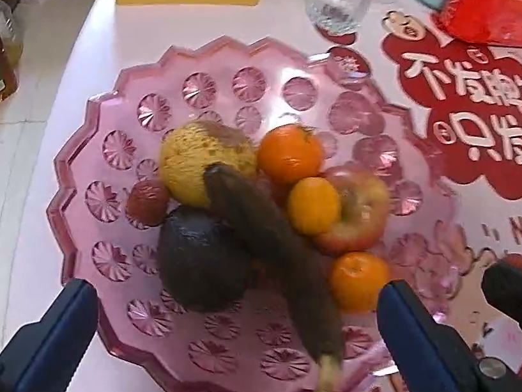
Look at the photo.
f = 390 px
In this image, the depth of the pink plastic fruit tray is roughly 0.214 m.
The dark avocado seen at (204, 261) measures 0.061 m across.
Going straight from the dark avocado seen at (204, 261) to the pink plastic fruit tray seen at (243, 356) covers 0.062 m.
